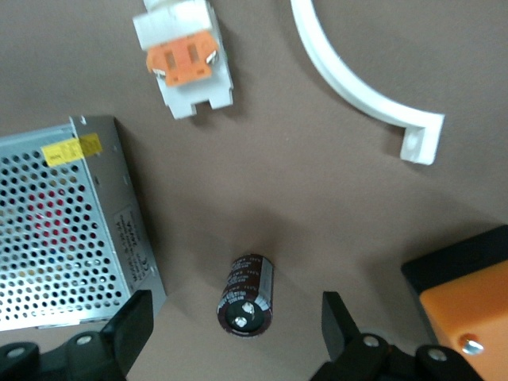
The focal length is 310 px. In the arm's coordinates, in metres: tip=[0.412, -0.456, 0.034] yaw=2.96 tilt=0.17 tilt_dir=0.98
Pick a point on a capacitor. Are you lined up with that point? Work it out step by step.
Capacitor: pixel (245, 293)
Where the gripper would land: (237, 310)
Gap right in the picture ~ 0.005 m
Gap up in the picture ~ 0.011 m
Picture right, in the arm's axes = (cos(yaw), sin(yaw)) = (cos(2.96), sin(2.96)) = (-0.984, 0.181)
Picture up, in the arm's axes = (-sin(yaw), cos(yaw)) = (-0.181, -0.984)
Move = gap right * picture right + gap up * picture up = 0.005 * (-0.984, 0.181) + 0.011 * (-0.181, -0.984) = (-0.007, -0.010) m
Goal = tip + move = (0.412, -0.456) + (-0.007, -0.010) = (0.405, -0.466) m
Distance to move = sqrt((-0.007)**2 + (-0.010)**2) = 0.012 m
Lined up (within 0.02 m)? 0.012 < 0.02, so yes
